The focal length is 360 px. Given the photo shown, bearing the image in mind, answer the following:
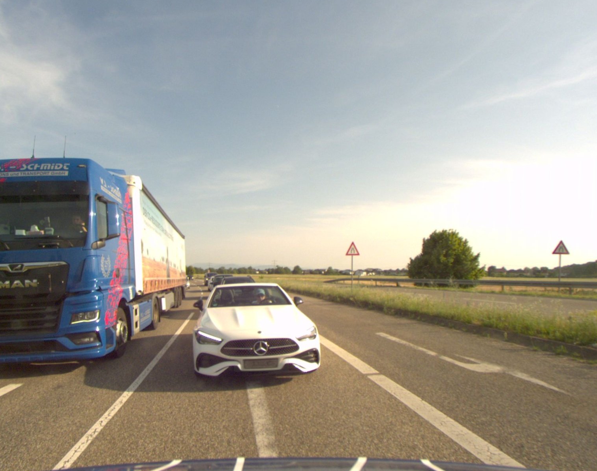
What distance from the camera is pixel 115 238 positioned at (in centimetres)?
568

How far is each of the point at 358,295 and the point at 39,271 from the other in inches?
584

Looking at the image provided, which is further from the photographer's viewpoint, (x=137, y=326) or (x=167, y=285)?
(x=167, y=285)

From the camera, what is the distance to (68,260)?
16.7 ft

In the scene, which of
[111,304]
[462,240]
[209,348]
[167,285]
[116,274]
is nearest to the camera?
[209,348]

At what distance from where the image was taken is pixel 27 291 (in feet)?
15.7

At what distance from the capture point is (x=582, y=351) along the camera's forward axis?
6830mm

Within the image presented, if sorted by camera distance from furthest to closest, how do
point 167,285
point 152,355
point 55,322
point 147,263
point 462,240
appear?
point 462,240 > point 167,285 > point 147,263 > point 152,355 > point 55,322

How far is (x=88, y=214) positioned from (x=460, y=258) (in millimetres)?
33713

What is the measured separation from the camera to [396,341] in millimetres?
8655

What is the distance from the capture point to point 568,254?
2085 centimetres

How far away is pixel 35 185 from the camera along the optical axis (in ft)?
17.4

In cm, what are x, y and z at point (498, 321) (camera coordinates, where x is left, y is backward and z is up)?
(-489, -972, -222)

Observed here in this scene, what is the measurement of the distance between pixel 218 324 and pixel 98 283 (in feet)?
7.28

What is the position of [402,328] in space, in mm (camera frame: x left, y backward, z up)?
(-2826, -10474, -2670)

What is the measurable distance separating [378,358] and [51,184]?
658 cm

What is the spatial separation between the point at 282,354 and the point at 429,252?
1337 inches

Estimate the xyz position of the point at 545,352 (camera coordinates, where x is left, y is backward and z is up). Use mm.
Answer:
(-4373, -7087, -2170)

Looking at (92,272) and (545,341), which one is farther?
(545,341)

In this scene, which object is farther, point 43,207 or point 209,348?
point 43,207

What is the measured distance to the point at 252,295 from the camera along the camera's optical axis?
259 inches

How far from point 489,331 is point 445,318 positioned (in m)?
1.72

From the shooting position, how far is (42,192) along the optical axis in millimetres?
5292
